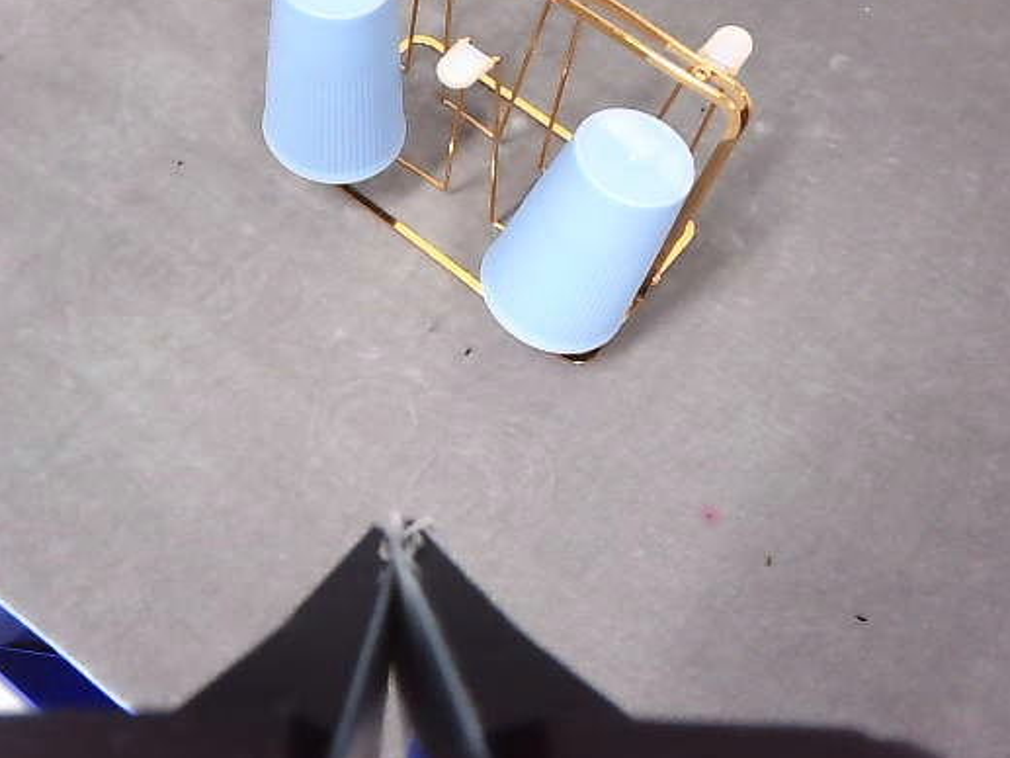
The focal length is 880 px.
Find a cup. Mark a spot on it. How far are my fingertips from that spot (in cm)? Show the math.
Where the fingertips would meet: pixel (403, 546), depth ≈ 13.4 cm
Cup: pixel (335, 116), depth ≈ 43.8 cm
Forward = object depth − fingertip depth = 43.8 − 13.4 = 30.4 cm
Right of the fingertips ≈ -3.4 cm
Down from the fingertips ≈ -15.5 cm
Straight-line distance = √(forward² + right² + down²) = √(30.4² + (-3.4)² + (-15.5)²) = 34.3 cm
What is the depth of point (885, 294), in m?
0.534
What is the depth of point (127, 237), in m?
0.524
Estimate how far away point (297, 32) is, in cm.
40.5
